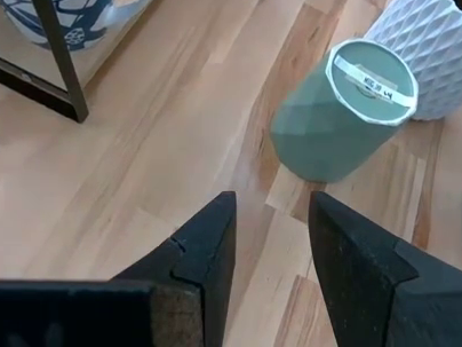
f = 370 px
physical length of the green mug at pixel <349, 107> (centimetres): 12.2
